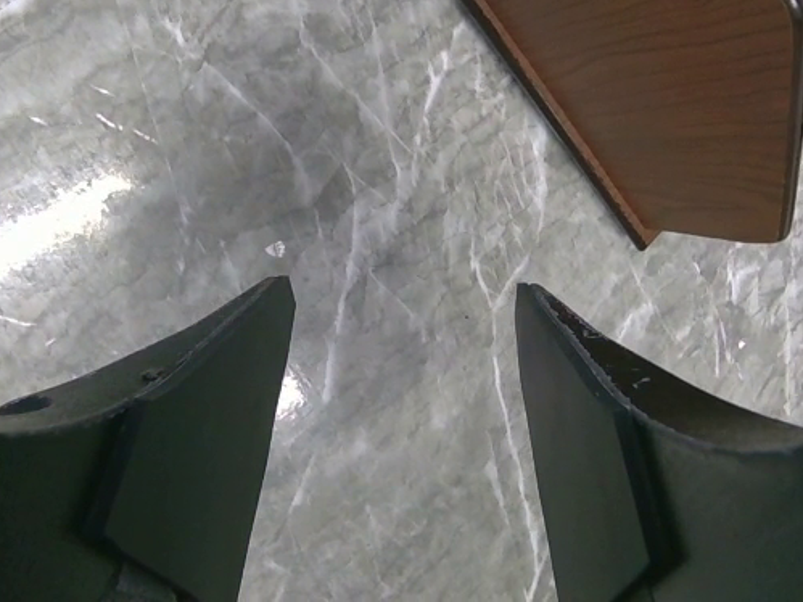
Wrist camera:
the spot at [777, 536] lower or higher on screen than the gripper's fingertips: lower
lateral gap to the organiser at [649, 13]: 2.9 inches to the right
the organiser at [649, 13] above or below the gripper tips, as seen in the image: above
